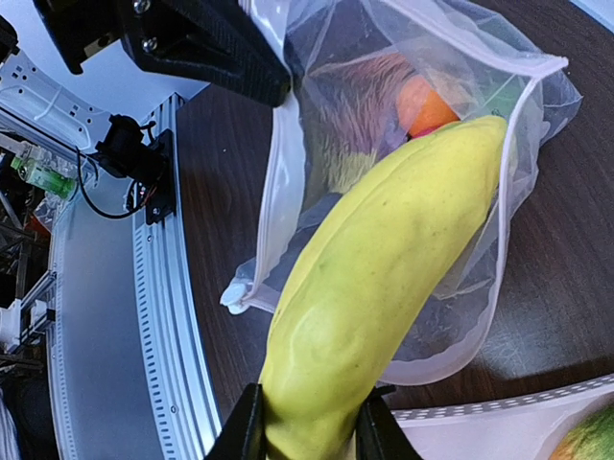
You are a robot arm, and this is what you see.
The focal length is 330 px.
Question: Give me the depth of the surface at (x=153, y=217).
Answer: 502 millimeters

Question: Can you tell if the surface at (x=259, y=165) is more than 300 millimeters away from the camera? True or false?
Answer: true

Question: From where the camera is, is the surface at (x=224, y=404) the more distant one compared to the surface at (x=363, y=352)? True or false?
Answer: true

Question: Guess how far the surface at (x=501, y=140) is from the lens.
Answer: 89 millimeters

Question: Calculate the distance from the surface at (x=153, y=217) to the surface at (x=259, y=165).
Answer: 215 millimeters

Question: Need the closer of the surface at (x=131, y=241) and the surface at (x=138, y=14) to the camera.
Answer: the surface at (x=138, y=14)

